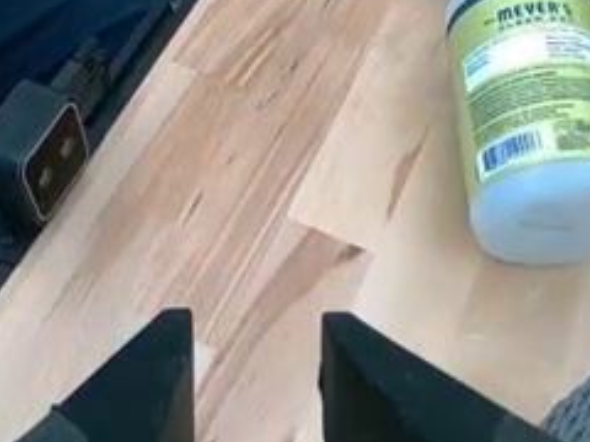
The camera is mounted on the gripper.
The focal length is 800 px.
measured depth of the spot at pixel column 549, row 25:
13.9 in.
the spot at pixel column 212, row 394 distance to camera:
12.7 in.
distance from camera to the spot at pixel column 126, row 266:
13.6 in.
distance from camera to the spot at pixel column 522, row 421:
3.1 in.
